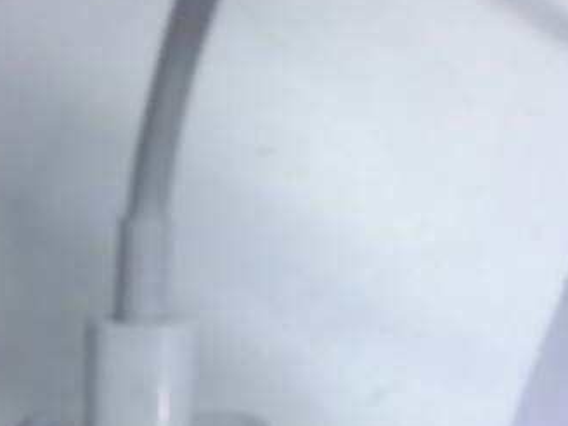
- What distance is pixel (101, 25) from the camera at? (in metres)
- Approx. 0.242 m.
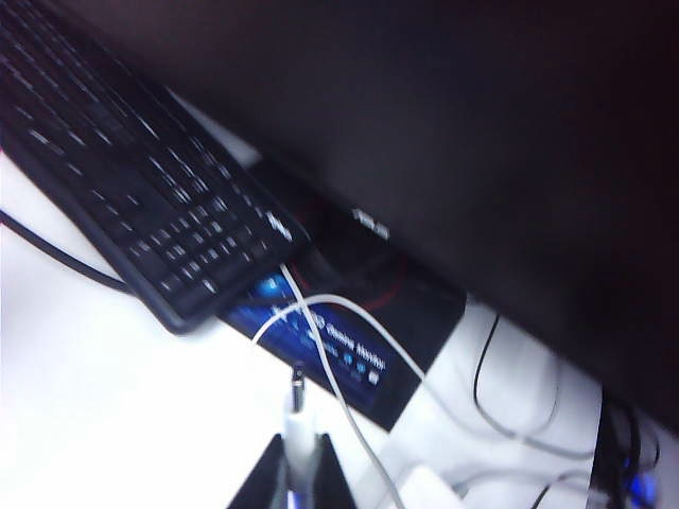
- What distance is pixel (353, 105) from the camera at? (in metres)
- Approx. 0.276 m.
